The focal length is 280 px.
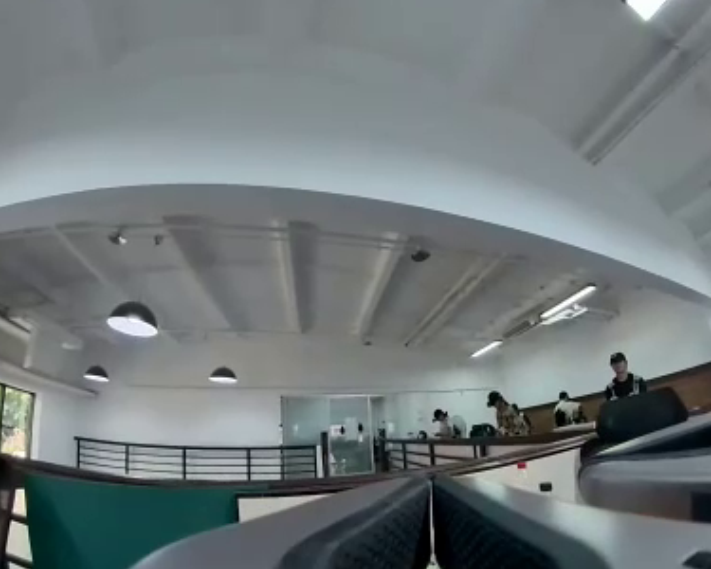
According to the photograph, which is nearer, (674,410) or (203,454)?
(674,410)

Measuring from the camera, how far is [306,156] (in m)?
1.37

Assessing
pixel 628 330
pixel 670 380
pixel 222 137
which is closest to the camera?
pixel 222 137

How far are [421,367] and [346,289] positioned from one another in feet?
7.71

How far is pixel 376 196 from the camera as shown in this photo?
4.259 feet

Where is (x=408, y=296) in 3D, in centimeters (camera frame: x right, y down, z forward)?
(94.0, 20.9, 508.8)

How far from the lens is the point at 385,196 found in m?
1.31

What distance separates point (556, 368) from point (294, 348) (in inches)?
215.99

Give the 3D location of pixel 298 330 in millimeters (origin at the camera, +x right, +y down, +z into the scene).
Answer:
(-1198, 942, 6005)

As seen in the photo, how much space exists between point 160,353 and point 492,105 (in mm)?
7086

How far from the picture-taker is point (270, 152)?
135.6 centimetres

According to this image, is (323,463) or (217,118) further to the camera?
(323,463)

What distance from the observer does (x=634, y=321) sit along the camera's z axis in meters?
3.42

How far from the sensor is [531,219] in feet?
4.80

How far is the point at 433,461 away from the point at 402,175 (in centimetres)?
369.3

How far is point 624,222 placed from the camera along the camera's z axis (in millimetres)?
1810

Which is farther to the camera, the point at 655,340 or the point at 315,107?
the point at 655,340

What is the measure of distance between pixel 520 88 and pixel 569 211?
1.18 metres

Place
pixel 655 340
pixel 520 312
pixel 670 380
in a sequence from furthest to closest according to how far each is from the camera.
pixel 520 312, pixel 655 340, pixel 670 380

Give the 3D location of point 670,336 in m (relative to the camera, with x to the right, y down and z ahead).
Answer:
(4.823, 0.589, 2.745)

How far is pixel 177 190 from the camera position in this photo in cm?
121.2

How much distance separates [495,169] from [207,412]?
21.153 ft

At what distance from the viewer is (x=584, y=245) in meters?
1.48
